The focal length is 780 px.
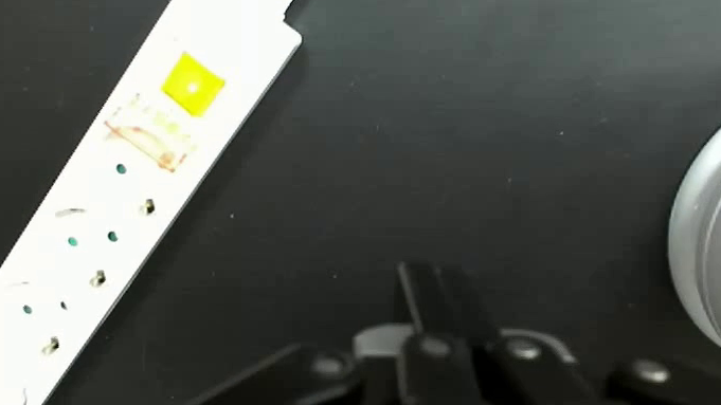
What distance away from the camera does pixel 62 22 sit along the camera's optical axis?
33.7 cm

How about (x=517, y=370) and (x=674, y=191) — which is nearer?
(x=517, y=370)

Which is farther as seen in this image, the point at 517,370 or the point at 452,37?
the point at 452,37

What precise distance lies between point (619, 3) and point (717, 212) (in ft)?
0.31

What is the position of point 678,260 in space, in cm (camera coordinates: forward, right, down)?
(35.5, 13.9, 2.6)

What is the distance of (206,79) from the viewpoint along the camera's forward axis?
30.9 cm

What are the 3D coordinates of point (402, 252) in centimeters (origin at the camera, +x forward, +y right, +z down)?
(36.5, 1.9, 2.3)

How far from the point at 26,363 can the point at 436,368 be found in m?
0.29

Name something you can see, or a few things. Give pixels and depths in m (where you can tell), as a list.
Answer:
- extension cable (67, 271)
- switch (194, 85): 0.309 m

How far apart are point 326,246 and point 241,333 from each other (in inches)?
2.43

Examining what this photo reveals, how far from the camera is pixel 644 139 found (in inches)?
13.83

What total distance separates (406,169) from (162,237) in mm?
117

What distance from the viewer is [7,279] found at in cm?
33.8

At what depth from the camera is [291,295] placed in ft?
1.22

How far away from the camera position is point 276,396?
4.37 inches

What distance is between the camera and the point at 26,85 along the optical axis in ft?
1.13

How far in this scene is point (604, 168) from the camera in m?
0.35

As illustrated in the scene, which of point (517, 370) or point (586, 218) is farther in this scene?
point (586, 218)
